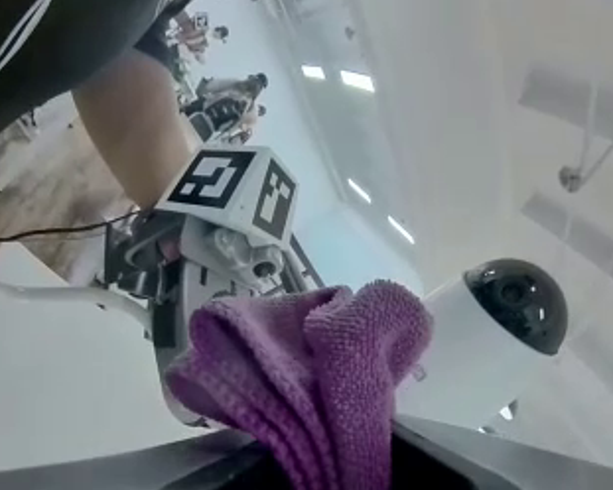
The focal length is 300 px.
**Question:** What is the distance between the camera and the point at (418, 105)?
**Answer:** Maybe 2.57m.

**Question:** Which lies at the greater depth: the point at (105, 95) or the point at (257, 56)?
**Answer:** My answer is the point at (257, 56).

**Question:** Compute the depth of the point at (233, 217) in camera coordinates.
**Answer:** Somewhere near 0.19m.

